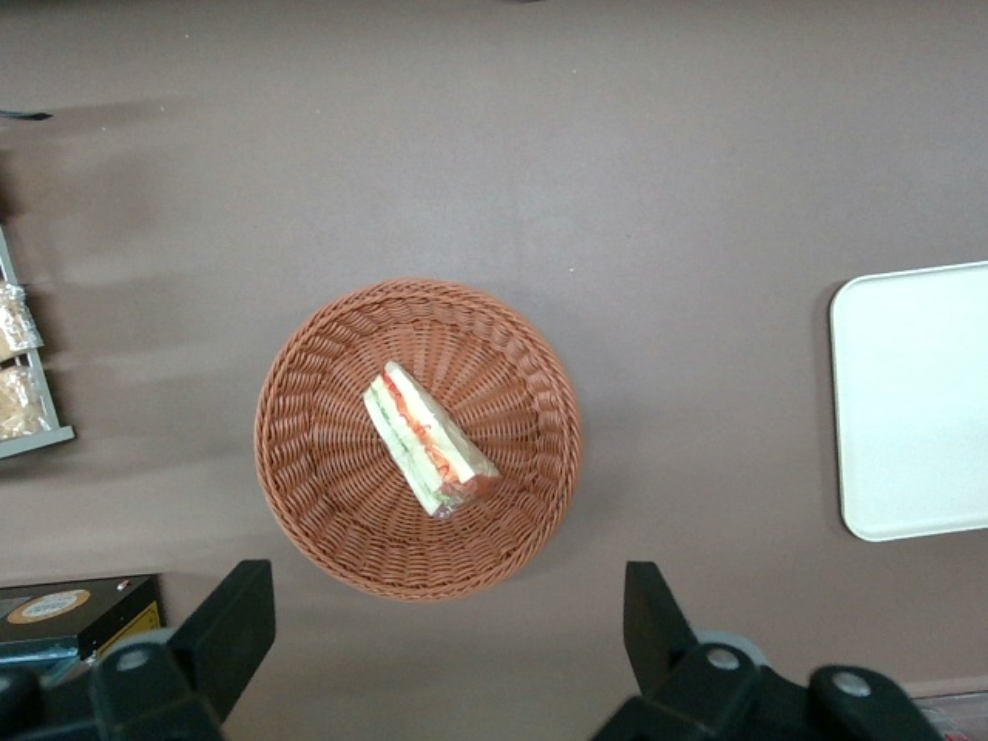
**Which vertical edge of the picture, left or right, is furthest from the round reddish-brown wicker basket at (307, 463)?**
right

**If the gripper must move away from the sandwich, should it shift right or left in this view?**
right

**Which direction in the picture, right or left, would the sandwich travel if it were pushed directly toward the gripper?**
right

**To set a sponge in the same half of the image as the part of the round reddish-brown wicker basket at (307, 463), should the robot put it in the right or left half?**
left

